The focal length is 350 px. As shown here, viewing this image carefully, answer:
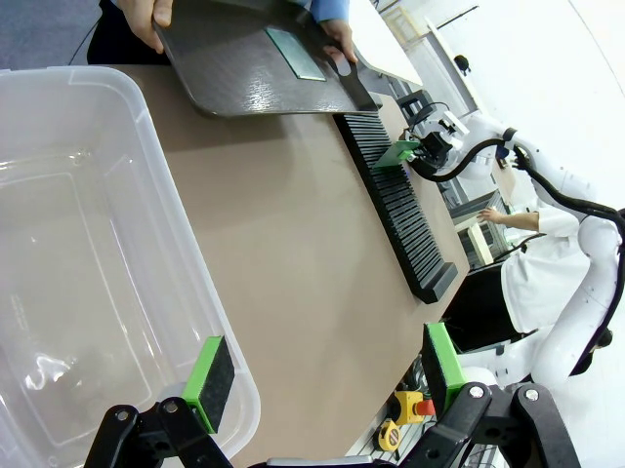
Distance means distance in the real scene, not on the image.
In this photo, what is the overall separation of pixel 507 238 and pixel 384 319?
214.1 cm

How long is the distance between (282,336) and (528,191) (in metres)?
2.97

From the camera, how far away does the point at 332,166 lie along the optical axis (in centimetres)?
64.4

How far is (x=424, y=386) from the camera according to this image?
0.85m

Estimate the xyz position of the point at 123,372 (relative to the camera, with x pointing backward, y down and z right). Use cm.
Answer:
(-27.4, 12.1, -17.1)

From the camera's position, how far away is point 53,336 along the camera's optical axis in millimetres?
236

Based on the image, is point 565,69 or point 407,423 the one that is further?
point 565,69

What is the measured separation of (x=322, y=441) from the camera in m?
0.41

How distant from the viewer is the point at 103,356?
0.871ft

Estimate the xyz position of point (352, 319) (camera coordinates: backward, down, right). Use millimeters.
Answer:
(-537, 124, 61)

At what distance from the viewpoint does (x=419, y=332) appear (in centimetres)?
67.5

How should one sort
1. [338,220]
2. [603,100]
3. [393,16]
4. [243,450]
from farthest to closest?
[393,16]
[603,100]
[338,220]
[243,450]

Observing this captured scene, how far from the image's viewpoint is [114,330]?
0.926 feet

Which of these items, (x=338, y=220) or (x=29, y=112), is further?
(x=338, y=220)

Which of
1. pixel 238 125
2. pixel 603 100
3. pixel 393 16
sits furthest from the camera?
pixel 393 16

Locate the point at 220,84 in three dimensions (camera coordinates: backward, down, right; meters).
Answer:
(-0.396, -0.190, -0.113)

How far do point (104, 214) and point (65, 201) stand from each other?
0.04 meters

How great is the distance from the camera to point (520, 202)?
271.1cm

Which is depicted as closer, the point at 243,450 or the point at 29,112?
the point at 29,112

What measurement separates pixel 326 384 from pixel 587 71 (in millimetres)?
3788

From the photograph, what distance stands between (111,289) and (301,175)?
0.35 m

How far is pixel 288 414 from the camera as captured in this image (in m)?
0.39

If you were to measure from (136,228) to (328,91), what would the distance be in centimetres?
42.3
